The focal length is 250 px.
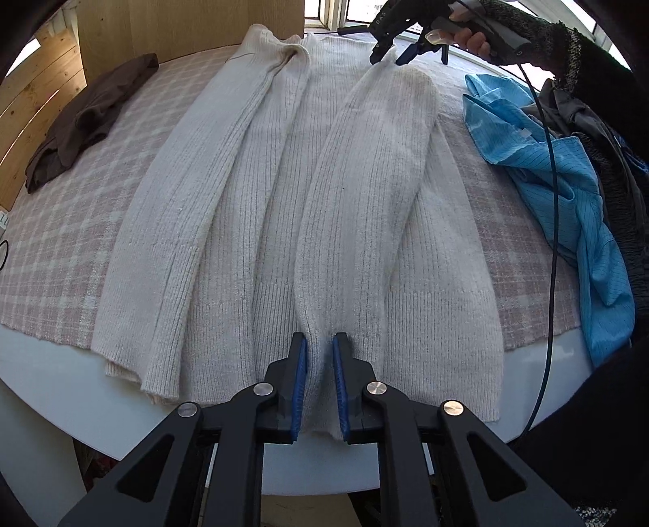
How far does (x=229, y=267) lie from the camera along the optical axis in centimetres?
13.0

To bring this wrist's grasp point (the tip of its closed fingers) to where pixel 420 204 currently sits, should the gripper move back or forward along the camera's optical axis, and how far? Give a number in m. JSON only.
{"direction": "forward", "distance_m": 0.027}

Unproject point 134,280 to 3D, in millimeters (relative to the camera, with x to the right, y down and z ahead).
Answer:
(-113, 3, 120)

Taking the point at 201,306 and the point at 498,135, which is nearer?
the point at 201,306

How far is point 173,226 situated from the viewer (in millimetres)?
129

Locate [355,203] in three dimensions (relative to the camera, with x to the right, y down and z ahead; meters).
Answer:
(0.020, -0.043, 0.144)

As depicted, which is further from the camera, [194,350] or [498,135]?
[498,135]

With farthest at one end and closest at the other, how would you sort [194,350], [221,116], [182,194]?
[221,116], [182,194], [194,350]

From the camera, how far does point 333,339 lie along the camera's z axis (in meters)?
0.12

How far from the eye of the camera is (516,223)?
177 millimetres

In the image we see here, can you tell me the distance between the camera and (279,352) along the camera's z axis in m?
0.12

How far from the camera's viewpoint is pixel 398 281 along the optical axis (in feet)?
0.46

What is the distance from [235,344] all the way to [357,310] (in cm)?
6.3

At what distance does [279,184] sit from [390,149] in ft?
0.28

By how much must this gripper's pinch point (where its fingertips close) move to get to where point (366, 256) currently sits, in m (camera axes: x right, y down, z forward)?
(0.024, -0.045, 0.001)

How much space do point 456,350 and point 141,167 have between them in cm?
28.9

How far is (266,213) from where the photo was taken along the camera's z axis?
0.15 meters

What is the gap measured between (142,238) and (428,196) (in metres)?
0.20

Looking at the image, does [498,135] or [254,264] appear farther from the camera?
[498,135]

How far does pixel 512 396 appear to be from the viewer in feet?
0.40

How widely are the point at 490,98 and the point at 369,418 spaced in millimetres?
425

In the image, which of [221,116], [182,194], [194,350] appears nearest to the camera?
[194,350]

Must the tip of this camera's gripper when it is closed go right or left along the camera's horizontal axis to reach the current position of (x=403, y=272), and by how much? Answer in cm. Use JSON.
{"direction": "right", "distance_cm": 4.8}

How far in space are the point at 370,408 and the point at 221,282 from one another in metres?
0.10

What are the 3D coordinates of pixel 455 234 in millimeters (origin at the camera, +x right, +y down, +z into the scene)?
(93, -29, 154)

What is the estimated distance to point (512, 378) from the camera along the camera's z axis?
0.420 ft

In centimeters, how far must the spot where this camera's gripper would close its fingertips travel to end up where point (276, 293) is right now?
3.5
